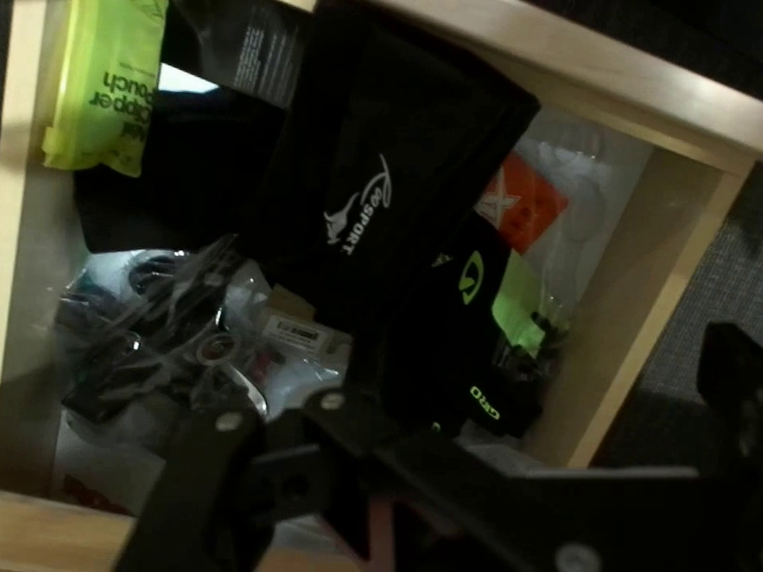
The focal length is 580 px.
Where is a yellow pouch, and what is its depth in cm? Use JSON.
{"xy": [112, 88], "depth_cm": 27.7}
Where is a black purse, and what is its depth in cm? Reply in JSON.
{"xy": [418, 104], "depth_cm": 28.4}
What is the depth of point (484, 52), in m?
0.256
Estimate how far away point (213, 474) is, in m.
0.093
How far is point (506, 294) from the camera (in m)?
0.361
